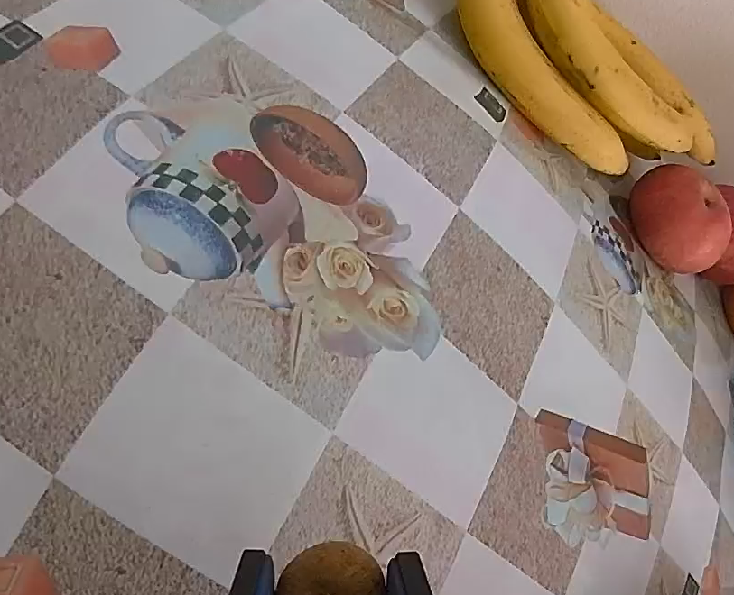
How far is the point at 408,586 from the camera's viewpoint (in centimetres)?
9.9

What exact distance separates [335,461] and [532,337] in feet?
0.39

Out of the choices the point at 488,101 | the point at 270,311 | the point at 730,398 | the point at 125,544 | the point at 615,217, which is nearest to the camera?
the point at 125,544

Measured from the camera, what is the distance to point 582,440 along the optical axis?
0.804 feet

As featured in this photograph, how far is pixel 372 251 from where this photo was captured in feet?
0.72

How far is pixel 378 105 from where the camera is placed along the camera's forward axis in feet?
0.83

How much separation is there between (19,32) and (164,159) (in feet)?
0.30

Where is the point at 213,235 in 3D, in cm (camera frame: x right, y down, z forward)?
(-5.2, -2.2, 18.6)

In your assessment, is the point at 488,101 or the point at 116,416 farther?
the point at 488,101

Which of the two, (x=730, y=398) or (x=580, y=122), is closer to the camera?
(x=580, y=122)

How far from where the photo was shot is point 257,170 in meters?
0.20

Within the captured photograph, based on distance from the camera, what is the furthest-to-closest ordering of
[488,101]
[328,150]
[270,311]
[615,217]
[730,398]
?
[730,398], [615,217], [488,101], [328,150], [270,311]

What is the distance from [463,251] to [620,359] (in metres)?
0.12

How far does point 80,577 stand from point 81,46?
0.20m

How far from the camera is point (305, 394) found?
0.597 ft

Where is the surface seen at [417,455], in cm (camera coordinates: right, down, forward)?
(1.9, 5.7, 19.5)

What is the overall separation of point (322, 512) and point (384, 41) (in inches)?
9.24

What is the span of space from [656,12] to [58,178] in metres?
0.42

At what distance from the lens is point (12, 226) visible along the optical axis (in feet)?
0.50

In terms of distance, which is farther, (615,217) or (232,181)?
(615,217)

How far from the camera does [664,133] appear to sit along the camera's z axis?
1.004ft

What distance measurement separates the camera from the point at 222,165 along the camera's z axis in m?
0.20

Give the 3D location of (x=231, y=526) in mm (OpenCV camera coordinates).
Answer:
(-41, 68, 152)
